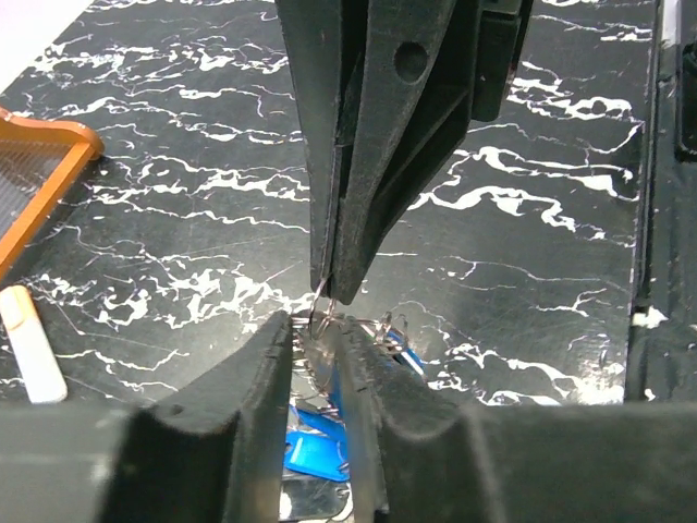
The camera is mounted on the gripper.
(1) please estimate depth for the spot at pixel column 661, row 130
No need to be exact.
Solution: Approx. 35 cm.
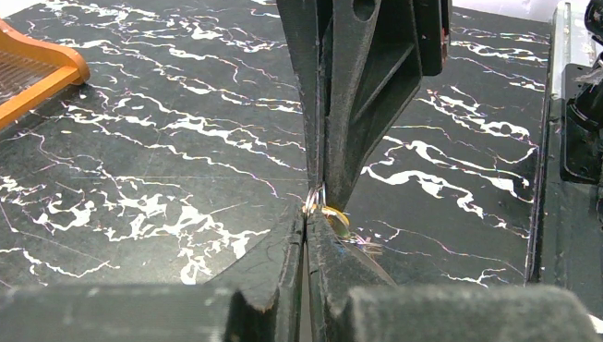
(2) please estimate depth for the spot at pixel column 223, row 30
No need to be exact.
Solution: Approx. 53 cm.
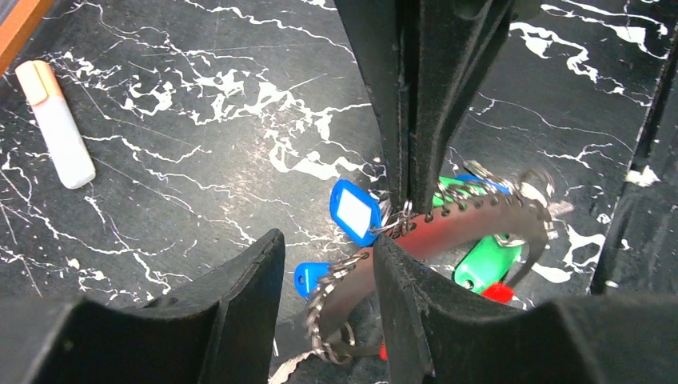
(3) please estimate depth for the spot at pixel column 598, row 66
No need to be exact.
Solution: Approx. 23 cm.
